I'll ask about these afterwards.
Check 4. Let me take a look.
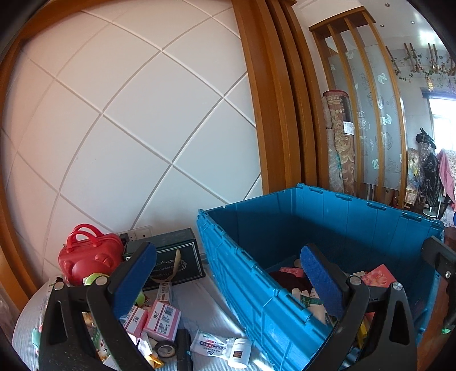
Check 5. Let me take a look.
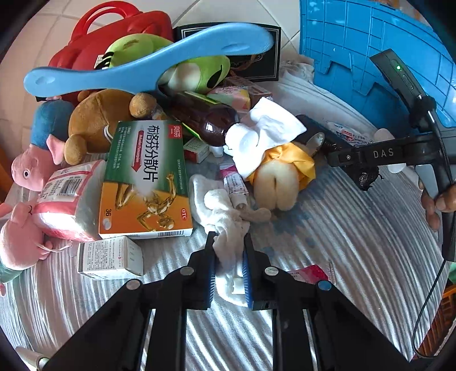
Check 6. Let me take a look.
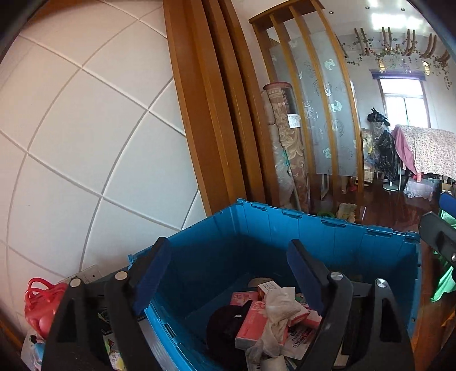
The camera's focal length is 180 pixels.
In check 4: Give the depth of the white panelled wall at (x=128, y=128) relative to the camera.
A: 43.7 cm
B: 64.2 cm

B: 64.2 cm

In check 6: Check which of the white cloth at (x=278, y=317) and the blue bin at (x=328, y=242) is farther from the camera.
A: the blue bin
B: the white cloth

A: the blue bin

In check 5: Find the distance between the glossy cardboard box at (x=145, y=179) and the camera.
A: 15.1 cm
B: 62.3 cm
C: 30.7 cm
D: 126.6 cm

A: 15.1 cm

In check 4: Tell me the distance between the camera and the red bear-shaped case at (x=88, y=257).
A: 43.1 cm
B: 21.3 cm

A: 43.1 cm

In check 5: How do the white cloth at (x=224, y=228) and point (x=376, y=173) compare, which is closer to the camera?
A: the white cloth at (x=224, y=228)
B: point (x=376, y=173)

A: the white cloth at (x=224, y=228)

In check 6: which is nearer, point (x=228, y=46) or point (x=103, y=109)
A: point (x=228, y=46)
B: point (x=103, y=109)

B: point (x=103, y=109)

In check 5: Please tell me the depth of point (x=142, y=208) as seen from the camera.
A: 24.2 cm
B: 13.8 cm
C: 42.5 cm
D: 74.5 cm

B: 13.8 cm

